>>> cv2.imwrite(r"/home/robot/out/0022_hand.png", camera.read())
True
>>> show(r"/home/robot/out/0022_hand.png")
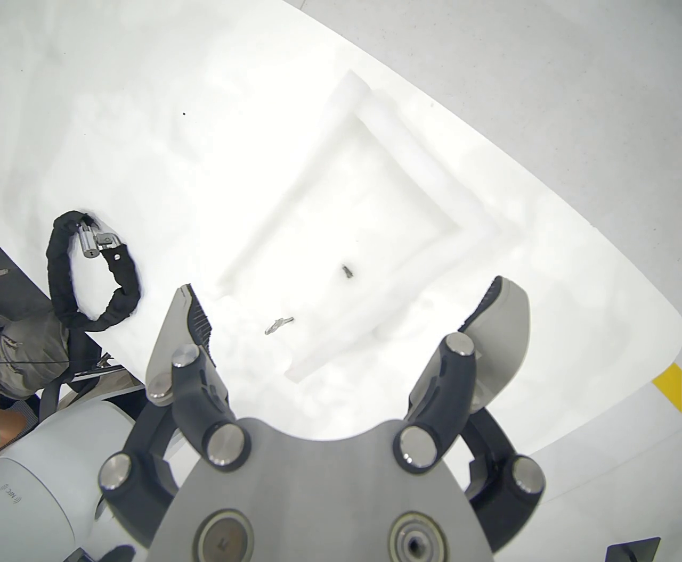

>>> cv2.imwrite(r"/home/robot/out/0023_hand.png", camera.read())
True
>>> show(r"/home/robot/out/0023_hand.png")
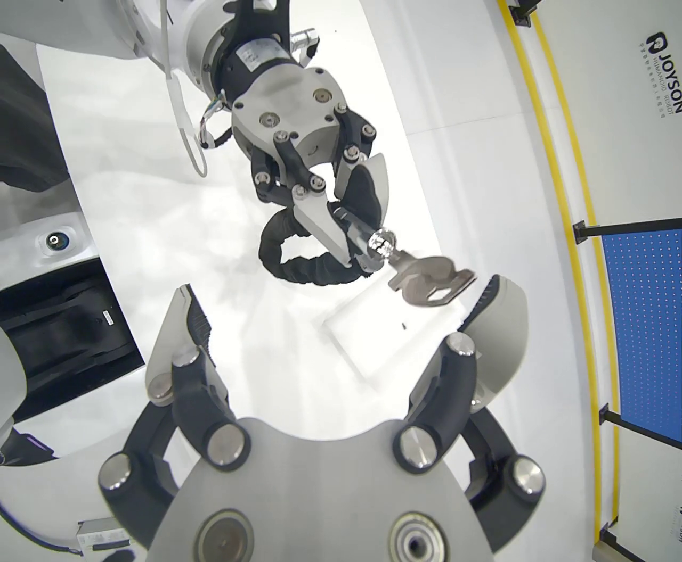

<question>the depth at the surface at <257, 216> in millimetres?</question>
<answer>about 447 mm</answer>
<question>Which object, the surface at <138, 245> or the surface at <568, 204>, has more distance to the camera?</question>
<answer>the surface at <568, 204></answer>
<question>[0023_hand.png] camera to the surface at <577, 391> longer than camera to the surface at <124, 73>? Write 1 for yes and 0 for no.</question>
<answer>1</answer>
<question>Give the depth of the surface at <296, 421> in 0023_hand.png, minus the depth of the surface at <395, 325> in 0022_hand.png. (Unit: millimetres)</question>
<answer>197 mm</answer>
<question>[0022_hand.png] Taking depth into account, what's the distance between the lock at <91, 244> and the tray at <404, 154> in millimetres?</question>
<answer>about 399 mm</answer>
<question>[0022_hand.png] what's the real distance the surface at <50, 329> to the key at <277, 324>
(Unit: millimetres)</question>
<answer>about 877 mm</answer>
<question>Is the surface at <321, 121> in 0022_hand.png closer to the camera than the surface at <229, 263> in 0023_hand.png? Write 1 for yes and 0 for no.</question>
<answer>1</answer>
